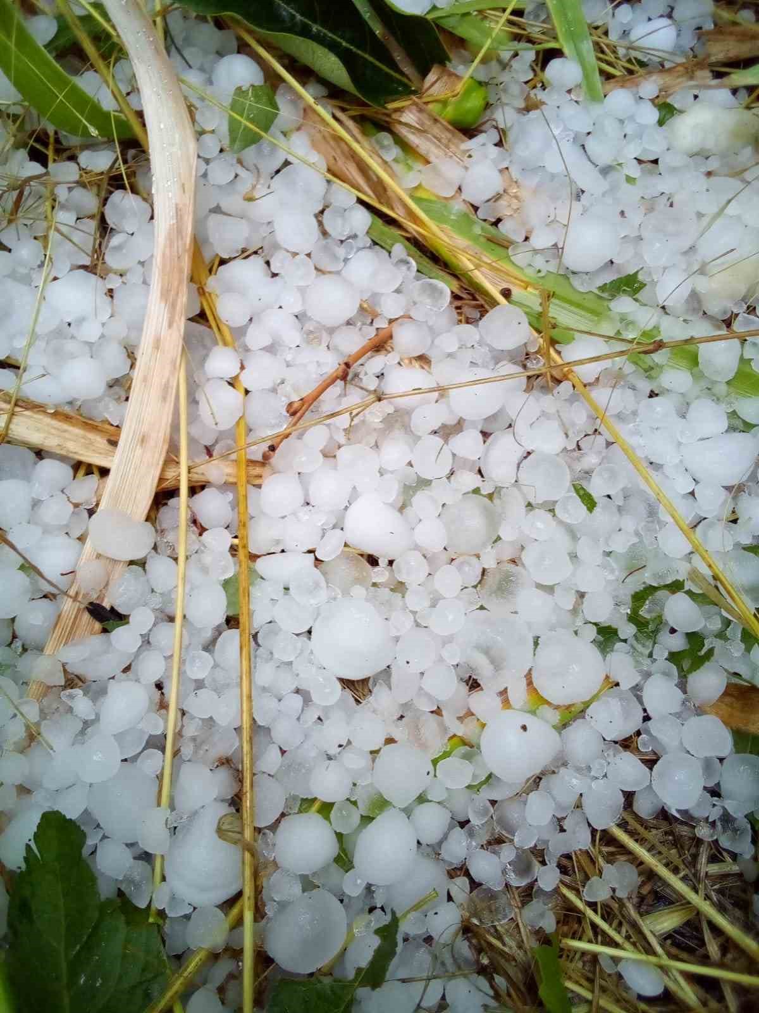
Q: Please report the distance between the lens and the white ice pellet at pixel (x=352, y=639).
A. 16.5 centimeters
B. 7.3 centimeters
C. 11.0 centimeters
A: A.
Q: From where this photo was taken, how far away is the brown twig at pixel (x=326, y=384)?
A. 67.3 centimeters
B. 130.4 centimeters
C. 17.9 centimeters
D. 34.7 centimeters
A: C.
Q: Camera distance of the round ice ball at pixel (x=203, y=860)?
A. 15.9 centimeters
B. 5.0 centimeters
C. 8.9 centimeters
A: A.
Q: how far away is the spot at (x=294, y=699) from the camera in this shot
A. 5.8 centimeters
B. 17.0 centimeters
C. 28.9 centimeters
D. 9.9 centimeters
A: B.
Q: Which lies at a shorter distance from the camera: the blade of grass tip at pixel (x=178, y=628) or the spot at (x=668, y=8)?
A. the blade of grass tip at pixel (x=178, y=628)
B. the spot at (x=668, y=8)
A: A.
